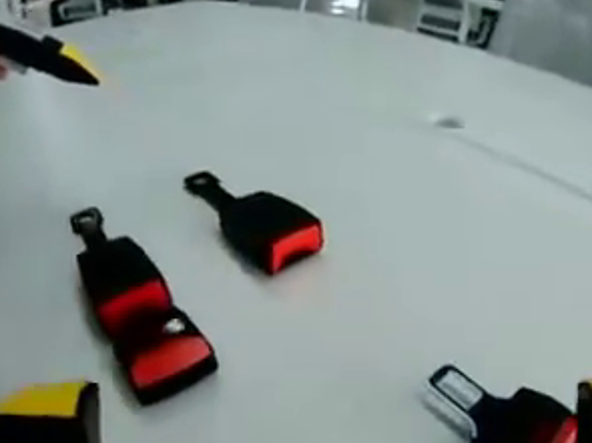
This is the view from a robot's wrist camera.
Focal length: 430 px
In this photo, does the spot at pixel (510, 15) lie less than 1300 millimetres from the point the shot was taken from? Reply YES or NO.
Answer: YES.
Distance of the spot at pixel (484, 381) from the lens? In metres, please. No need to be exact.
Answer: 0.22 metres.
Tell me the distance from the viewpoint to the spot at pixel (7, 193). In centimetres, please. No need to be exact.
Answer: 37 centimetres.
